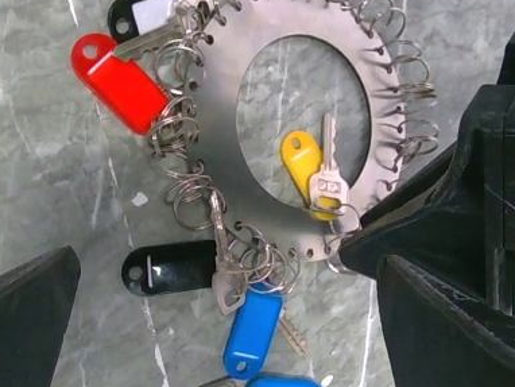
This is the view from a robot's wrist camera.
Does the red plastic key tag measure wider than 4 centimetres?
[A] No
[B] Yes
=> [A]
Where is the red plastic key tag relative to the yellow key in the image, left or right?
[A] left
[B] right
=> [A]
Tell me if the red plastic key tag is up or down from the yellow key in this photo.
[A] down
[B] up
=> [B]
